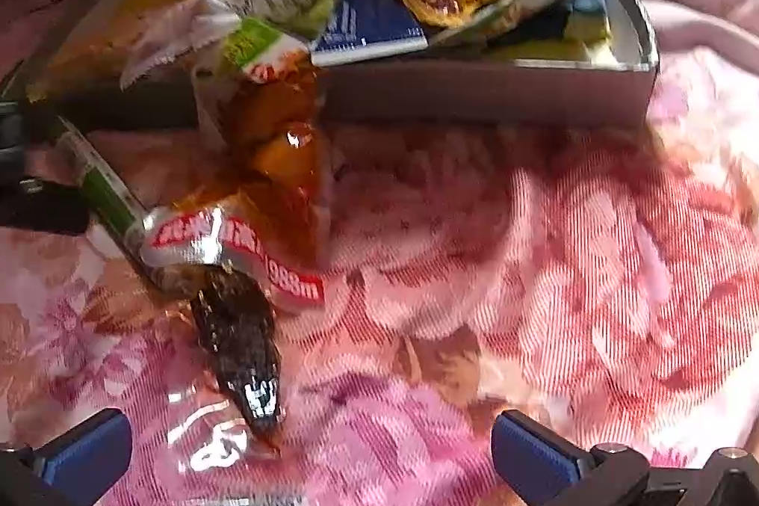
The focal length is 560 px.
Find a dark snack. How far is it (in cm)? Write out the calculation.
Pixel: (231, 313)
Endpoints: (209, 360), (275, 345)
Apparent size = √((275 − 209)² + (360 − 345)²) = 68 px
Physical size ≈ 2.3 cm
Distance from the camera = focal length × physical size ÷ apparent size = 560 × 2.3 ÷ 68 = 18.9 cm
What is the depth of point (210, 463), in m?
0.17
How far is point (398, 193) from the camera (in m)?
0.23
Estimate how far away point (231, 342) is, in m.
0.19
